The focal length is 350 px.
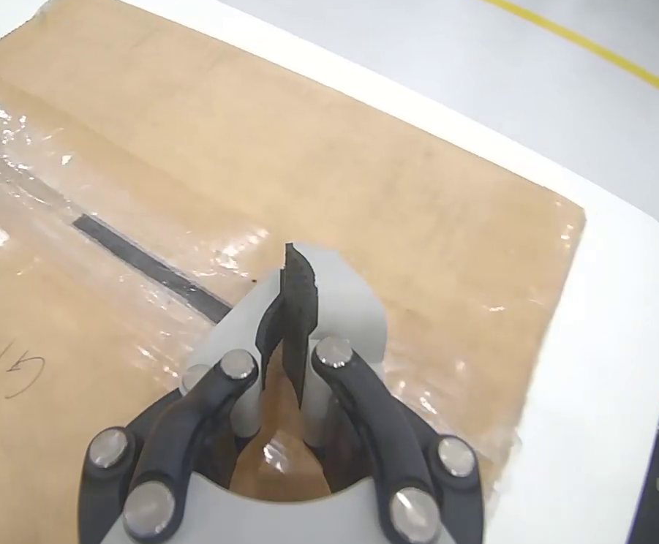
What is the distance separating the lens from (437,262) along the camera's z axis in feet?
0.468

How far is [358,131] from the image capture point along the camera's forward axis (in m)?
0.168

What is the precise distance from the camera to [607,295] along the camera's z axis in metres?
0.342

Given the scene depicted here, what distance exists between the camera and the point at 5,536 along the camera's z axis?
8.5 centimetres

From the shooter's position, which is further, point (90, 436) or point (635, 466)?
point (635, 466)

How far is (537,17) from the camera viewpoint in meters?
1.701

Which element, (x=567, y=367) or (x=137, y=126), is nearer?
(x=137, y=126)

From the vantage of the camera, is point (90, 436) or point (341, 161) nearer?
point (90, 436)

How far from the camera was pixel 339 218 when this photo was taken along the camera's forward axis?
14.6 cm

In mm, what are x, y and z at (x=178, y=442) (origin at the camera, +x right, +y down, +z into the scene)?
(-29, 33, 64)

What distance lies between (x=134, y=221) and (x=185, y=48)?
0.367 feet

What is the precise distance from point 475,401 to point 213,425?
0.287 ft

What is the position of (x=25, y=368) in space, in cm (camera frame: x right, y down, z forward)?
(-10.1, 3.2, 10.3)

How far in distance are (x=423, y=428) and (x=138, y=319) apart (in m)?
0.096

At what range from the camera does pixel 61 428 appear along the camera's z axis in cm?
9.8

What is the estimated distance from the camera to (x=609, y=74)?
1.585 metres

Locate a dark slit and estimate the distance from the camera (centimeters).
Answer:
(150, 267), 12.4 centimeters

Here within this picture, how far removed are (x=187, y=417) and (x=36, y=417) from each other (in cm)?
7.1
